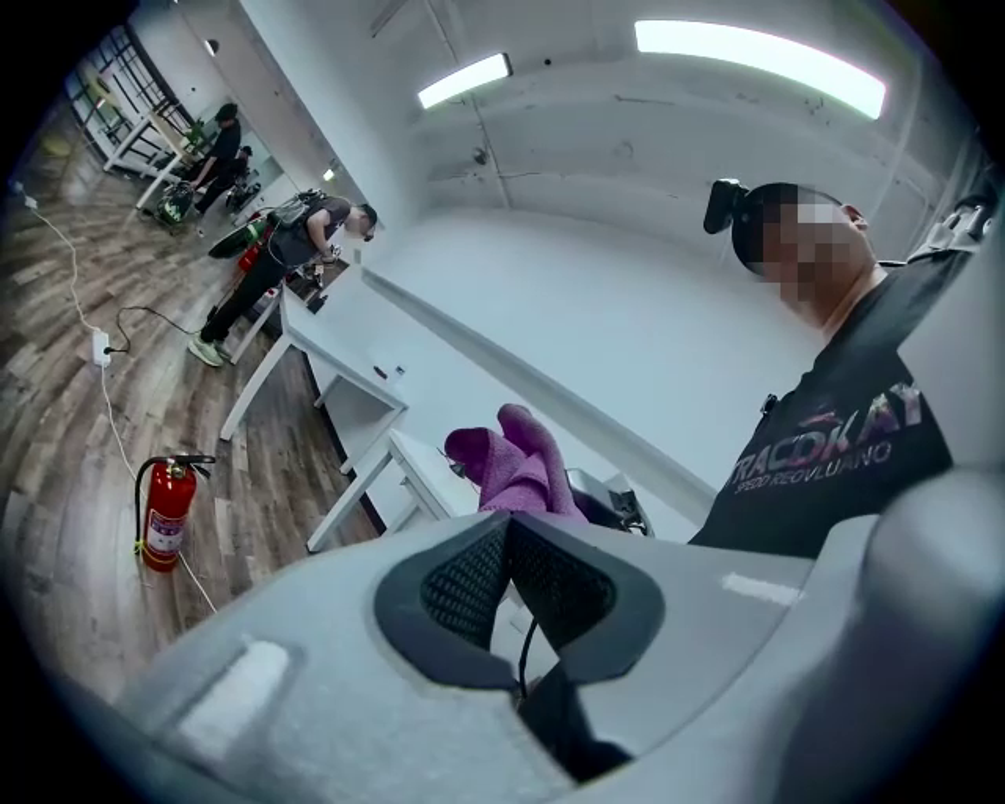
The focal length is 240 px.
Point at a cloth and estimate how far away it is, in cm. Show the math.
Location: (511, 467)
Edges: (479, 498), (560, 455)
Size in the image = √((560 − 479)² + (498 − 455)²) = 92 px
True size ≈ 6.2 cm
Distance from the camera = focal length × true size ÷ size in the image = 240 × 6.2 ÷ 92 = 16.2 cm
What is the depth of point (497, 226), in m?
2.13
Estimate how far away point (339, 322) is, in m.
2.40
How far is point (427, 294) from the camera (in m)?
1.91
